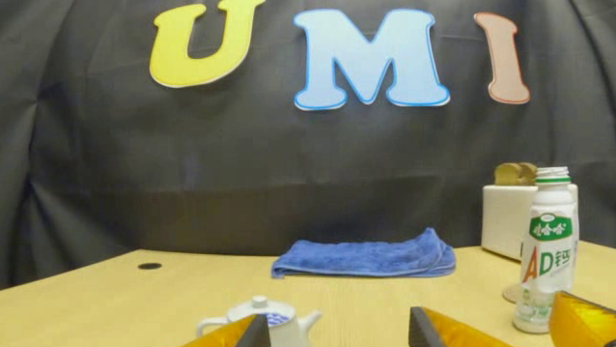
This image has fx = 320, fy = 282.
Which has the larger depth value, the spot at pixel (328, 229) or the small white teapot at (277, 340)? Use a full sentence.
Of the spot at pixel (328, 229) and the small white teapot at (277, 340), the one sitting further away is the spot at pixel (328, 229).
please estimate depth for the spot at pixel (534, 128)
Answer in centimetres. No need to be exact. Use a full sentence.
Looking through the camera, the spot at pixel (534, 128) is about 72 cm away.
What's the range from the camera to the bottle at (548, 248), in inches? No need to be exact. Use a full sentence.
Along the camera's viewing axis, the bottle at (548, 248) is 10 in out.
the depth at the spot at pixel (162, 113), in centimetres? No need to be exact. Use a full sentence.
From where the picture was taken, the spot at pixel (162, 113) is about 81 cm away.
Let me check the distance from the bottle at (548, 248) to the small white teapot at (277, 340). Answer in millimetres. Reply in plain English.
Straight-line distance, the bottle at (548, 248) to the small white teapot at (277, 340): 299 mm.
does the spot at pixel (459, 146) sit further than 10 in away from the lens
yes
